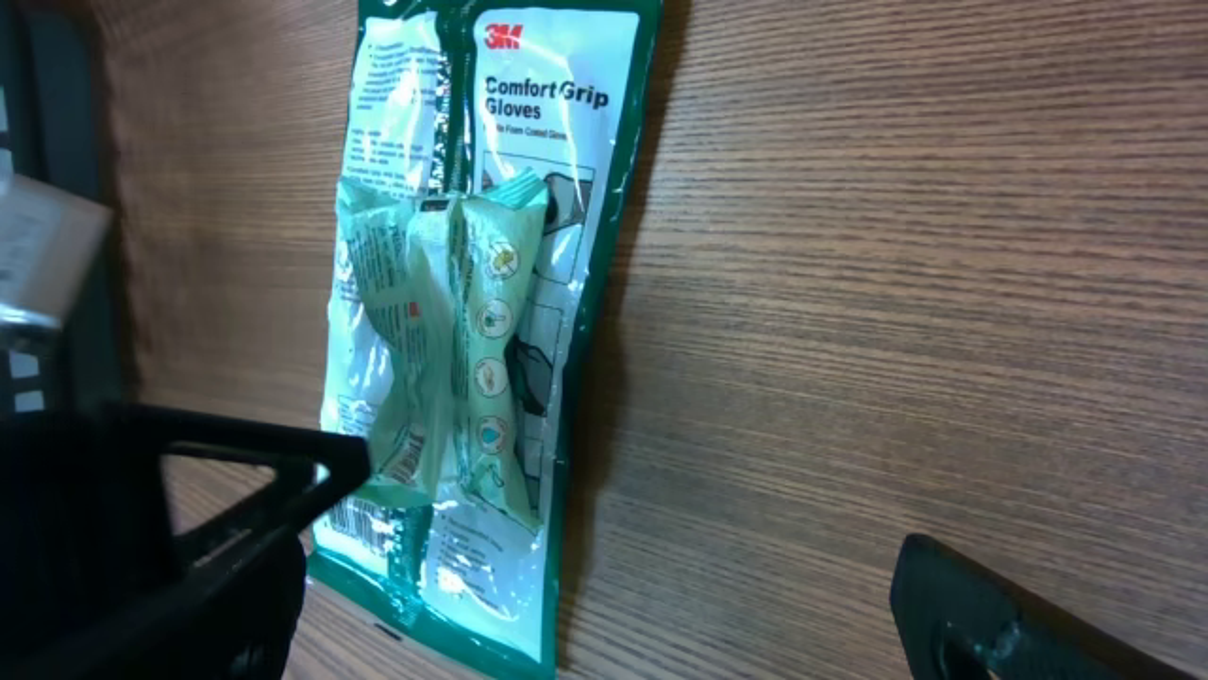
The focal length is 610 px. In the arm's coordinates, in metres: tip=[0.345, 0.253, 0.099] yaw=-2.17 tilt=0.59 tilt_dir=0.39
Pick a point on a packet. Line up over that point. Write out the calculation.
Packet: pixel (497, 97)
Going straight down, the gripper lands at: (773, 416)
Offset right in the picture ≈ -0.095 m
Offset up in the picture ≈ 0.104 m
Picture right, in the arm's axes = (cos(yaw), sin(yaw)) = (cos(-2.17), sin(-2.17)) = (-0.564, -0.826)
Picture up, in the arm's axes = (-sin(yaw), cos(yaw)) = (0.826, -0.564)
Move = offset right × picture right + offset up × picture up = -0.095 × (-0.564, -0.826) + 0.104 × (0.826, -0.564) = (0.139, 0.020) m
New position = tip + move = (0.345, 0.253) + (0.139, 0.020) = (0.484, 0.273) m
Distance to move = √(0.139² + 0.020²) = 0.140 m
Lined up already (within 0.02 m)? 0.140 ≥ 0.02, so no
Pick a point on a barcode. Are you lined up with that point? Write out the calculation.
Barcode: pixel (359, 518)
Going straight down, the gripper lands at: (773, 416)
Offset right in the picture ≈ -0.174 m
Offset up in the picture ≈ -0.066 m
Picture right, in the arm's axes = (cos(yaw), sin(yaw)) = (cos(-2.17), sin(-2.17)) = (-0.564, -0.826)
Picture up, in the arm's axes = (-sin(yaw), cos(yaw)) = (0.826, -0.564)
Move = offset right × picture right + offset up × picture up = -0.174 × (-0.564, -0.826) + (-0.066) × (0.826, -0.564) = (0.044, 0.181) m
New position = tip + move = (0.345, 0.253) + (0.044, 0.181) = (0.389, 0.434) m
Distance to move = √(0.044² + 0.181²) = 0.186 m
Lined up (within 0.02 m)? 0.186 ≥ 0.02, so no
